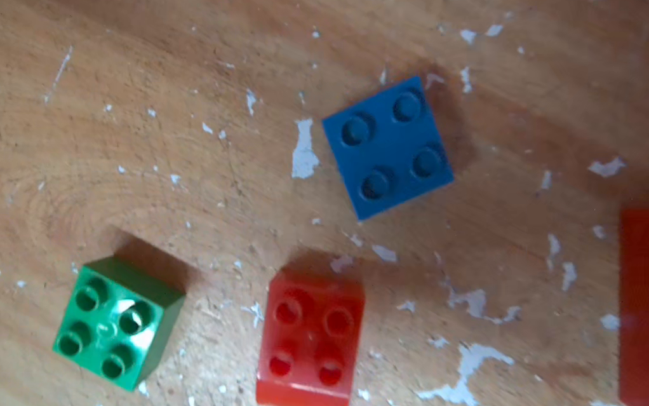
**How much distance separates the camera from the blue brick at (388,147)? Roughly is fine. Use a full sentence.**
The estimated depth of the blue brick at (388,147) from the camera is 134 millimeters.

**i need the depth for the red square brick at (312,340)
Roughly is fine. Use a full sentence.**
Along the camera's viewing axis, the red square brick at (312,340) is 136 millimeters out.

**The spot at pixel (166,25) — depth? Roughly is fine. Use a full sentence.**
From where the picture was taken, the spot at pixel (166,25) is about 157 millimeters away.

